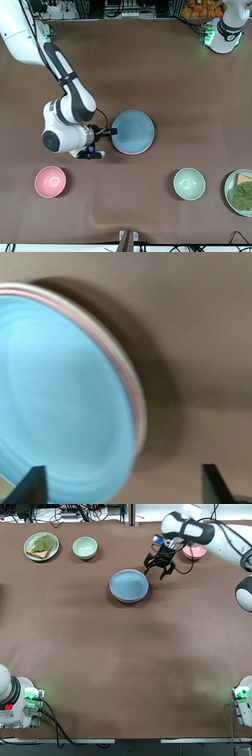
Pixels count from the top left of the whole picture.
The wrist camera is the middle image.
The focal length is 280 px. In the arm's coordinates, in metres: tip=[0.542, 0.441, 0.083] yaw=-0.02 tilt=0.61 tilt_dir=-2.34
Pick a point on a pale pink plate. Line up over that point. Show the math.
Pale pink plate: pixel (128, 378)
Spot straight below the gripper: (172, 394)
Error right in the picture ≈ -0.027 m
Error up in the picture ≈ 0.022 m
Picture right, in the arm's axes = (cos(yaw), sin(yaw)) = (cos(-0.02), sin(-0.02)) = (1.000, -0.020)
Picture up, in the arm's axes = (-sin(yaw), cos(yaw)) = (0.020, 1.000)
Move = error right × picture right + error up × picture up = -0.027 × (1.000, -0.020) + 0.022 × (0.020, 1.000) = (-0.027, 0.023) m
New position = tip + move = (0.542, 0.441) + (-0.027, 0.023) = (0.515, 0.464) m
Distance to move = √((-0.027)² + 0.023²) = 0.035 m
Lined up already (within 0.02 m)? 0.035 ≥ 0.02, so no
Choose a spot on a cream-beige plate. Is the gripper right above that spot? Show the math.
Cream-beige plate: pixel (13, 287)
Spot straight below the gripper: (172, 394)
Error right in the picture ≈ -0.123 m
Error up in the picture ≈ 0.081 m
Picture right, in the arm's axes = (cos(yaw), sin(yaw)) = (cos(-0.02), sin(-0.02)) = (1.000, -0.020)
Picture up, in the arm's axes = (-sin(yaw), cos(yaw)) = (0.020, 1.000)
Move = error right × picture right + error up × picture up = -0.123 × (1.000, -0.020) + 0.081 × (0.020, 1.000) = (-0.121, 0.083) m
New position = tip + move = (0.542, 0.441) + (-0.121, 0.083) = (0.421, 0.524) m
Distance to move = √((-0.121)² + 0.083²) = 0.147 m
Lined up (within 0.02 m)? 0.147 ≥ 0.02, so no
